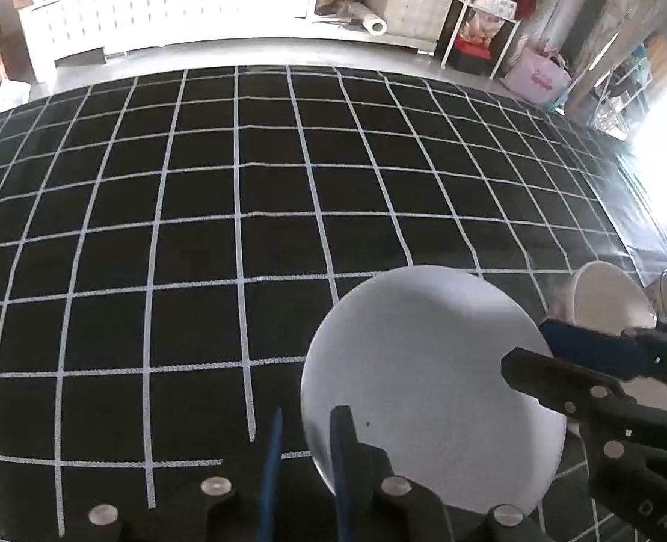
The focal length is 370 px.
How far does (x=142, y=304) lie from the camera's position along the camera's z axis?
0.582 feet

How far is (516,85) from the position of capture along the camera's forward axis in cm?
149.9

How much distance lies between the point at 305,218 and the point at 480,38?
1.71m

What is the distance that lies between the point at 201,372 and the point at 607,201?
0.46 meters

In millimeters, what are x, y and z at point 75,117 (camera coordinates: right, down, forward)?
(-231, -153, 258)

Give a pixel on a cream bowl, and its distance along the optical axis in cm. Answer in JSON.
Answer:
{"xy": [605, 301], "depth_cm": 19.2}

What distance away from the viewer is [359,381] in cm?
14.4

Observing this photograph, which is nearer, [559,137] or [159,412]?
[159,412]

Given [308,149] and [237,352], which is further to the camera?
[308,149]

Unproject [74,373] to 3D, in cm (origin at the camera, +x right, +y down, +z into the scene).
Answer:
(-13.2, 4.9, 14.9)

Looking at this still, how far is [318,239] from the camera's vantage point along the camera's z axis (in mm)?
222

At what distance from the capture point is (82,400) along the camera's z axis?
14.2 centimetres

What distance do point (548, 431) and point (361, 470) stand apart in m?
0.11

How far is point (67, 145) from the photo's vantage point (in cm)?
23.5

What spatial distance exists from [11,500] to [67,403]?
66 millimetres

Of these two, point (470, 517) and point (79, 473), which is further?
point (79, 473)

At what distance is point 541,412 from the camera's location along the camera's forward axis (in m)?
0.14

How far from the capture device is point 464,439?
0.466 ft
